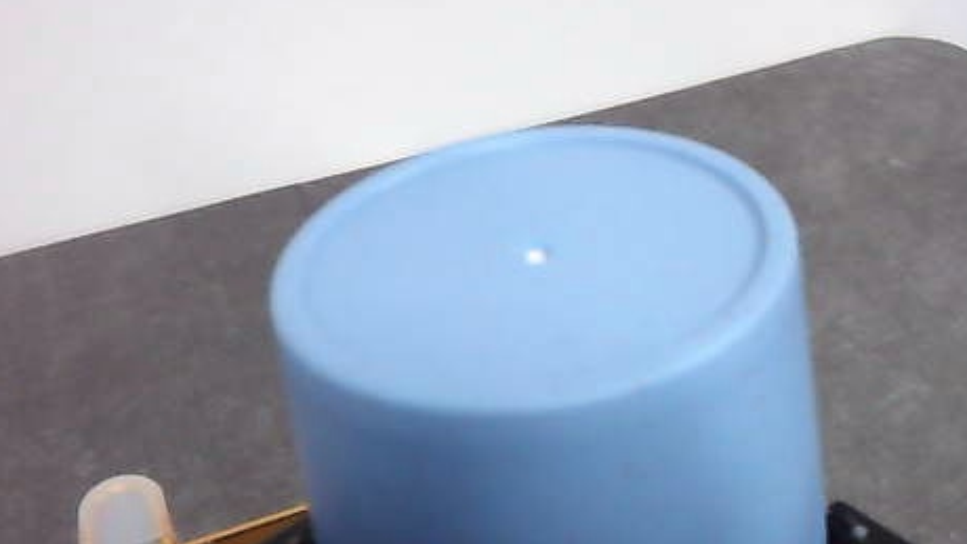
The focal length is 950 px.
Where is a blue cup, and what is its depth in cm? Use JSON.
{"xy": [543, 328], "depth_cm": 8.9}
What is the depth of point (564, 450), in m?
0.083
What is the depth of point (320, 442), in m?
0.093
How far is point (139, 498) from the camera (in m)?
0.230
